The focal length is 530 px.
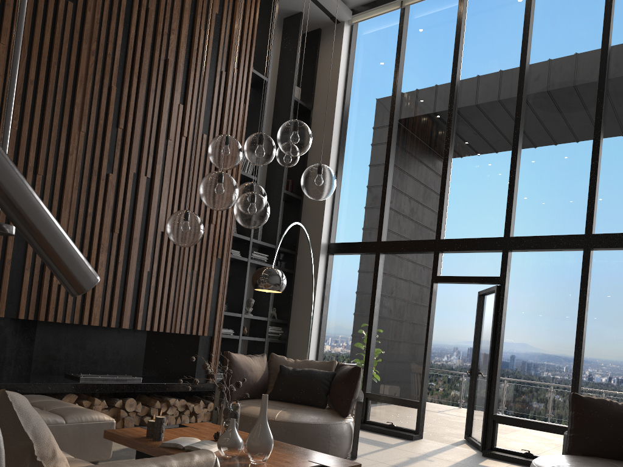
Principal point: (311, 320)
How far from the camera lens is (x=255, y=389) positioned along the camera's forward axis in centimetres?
554

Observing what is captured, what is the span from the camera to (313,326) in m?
7.60

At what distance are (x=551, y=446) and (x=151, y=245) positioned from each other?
4822mm

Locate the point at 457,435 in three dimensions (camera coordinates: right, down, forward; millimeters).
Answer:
(2002, 1581, 7285)

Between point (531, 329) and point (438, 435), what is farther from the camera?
point (438, 435)

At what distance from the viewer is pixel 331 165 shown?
25.2ft

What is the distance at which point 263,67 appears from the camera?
23.8 ft

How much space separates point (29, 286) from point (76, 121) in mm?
1600

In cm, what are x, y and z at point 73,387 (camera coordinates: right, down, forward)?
(-221, 62, 495)

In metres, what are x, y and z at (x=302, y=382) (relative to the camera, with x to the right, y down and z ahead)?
(-0.09, 0.64, 5.52)

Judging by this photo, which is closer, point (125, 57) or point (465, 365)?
point (125, 57)

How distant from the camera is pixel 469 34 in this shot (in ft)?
22.4

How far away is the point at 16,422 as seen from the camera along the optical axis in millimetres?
1724

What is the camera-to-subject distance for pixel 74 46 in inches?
194

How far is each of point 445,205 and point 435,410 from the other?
15.4 feet

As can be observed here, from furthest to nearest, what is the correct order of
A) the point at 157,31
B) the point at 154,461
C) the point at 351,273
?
the point at 351,273 > the point at 157,31 > the point at 154,461

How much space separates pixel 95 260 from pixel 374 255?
3705mm

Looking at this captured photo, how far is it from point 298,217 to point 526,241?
327cm

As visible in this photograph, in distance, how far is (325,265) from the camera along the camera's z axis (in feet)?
25.3

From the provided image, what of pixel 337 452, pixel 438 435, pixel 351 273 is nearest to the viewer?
pixel 337 452

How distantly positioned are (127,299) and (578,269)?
4809 mm

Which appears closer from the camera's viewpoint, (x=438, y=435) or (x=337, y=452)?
(x=337, y=452)

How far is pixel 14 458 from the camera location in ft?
5.78
